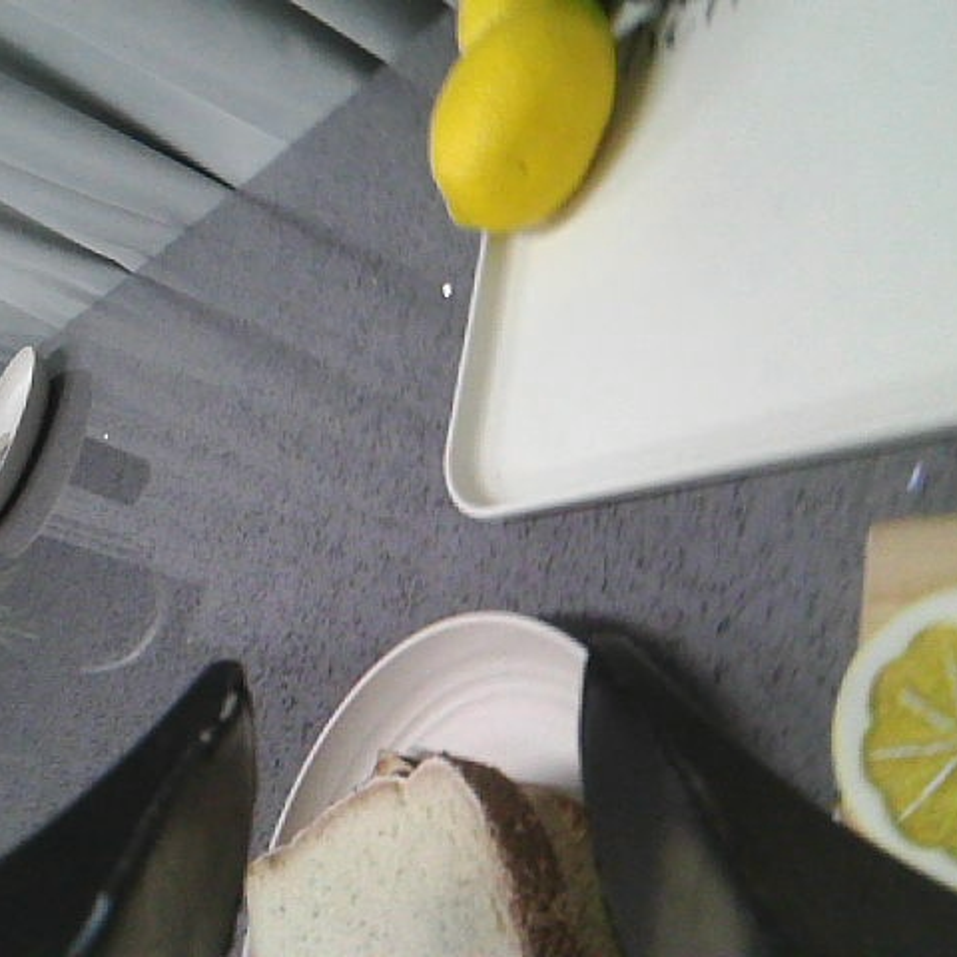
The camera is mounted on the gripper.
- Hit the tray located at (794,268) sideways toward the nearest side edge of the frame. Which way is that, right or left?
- right
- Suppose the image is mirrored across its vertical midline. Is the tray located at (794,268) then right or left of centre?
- left
